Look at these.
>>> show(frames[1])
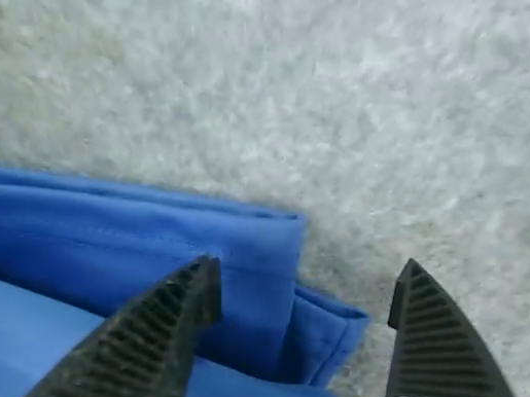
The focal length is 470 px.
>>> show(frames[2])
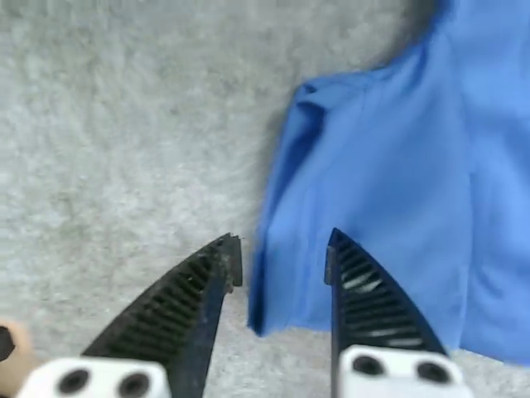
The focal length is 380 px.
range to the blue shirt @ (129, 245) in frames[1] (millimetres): 141
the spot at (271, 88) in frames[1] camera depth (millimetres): 124
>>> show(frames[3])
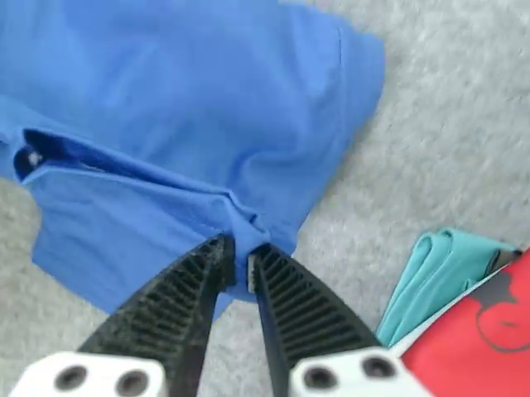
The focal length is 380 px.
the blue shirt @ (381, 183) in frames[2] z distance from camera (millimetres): 146
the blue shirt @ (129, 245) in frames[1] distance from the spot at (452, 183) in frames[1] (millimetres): 96
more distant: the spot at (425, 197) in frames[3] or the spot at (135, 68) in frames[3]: spot at (425, 197) in frames[3]
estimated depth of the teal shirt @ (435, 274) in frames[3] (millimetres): 222
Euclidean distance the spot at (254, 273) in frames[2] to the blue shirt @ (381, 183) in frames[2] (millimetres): 65
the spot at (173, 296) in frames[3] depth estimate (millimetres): 99
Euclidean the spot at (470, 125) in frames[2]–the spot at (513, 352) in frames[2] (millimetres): 112
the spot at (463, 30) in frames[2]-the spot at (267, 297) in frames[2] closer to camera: spot at (463, 30) in frames[2]
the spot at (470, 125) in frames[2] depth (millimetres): 142
